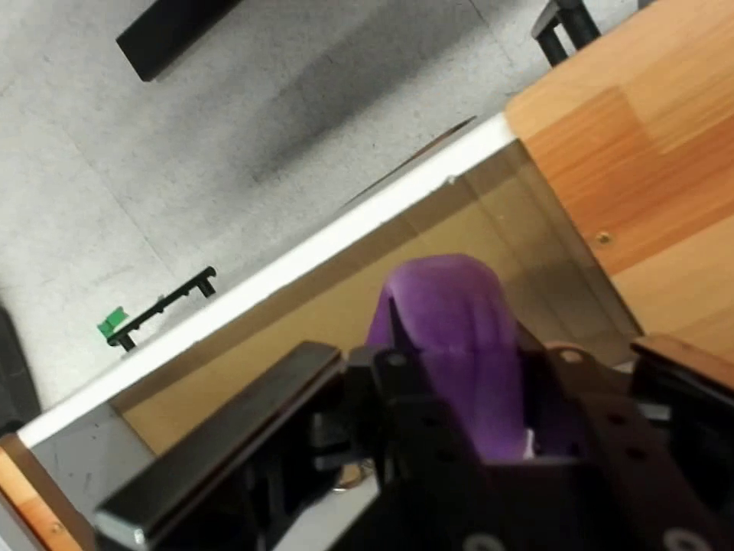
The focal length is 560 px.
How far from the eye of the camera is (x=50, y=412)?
0.333 meters

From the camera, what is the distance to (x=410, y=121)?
812 millimetres

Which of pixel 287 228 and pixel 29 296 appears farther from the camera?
pixel 29 296

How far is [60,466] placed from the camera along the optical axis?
0.347 metres

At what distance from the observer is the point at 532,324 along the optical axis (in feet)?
1.075

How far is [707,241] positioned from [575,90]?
0.242 ft

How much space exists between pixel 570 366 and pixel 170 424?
13.36 inches

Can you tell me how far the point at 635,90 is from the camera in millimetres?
200

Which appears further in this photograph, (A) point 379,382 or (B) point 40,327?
(B) point 40,327

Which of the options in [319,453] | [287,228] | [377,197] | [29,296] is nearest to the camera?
[319,453]

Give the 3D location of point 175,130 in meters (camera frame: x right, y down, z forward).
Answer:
(-0.299, -0.227, 0.869)

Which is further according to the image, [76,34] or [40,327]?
[40,327]

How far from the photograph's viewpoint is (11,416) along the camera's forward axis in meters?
1.013

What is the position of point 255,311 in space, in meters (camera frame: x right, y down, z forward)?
(-0.070, 0.023, 0.352)

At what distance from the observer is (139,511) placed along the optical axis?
0.080 m

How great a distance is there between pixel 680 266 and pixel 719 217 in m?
0.021

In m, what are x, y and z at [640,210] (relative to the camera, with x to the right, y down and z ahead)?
(0.101, -0.024, 0.211)

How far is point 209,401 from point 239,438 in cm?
30.6

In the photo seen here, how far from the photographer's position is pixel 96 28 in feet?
2.751

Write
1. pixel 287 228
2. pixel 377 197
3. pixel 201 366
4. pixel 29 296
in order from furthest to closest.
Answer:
pixel 29 296 > pixel 287 228 > pixel 201 366 > pixel 377 197

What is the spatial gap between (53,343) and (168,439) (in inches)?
30.62

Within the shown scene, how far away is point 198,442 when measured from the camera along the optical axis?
97 millimetres

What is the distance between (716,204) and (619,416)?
0.467ft
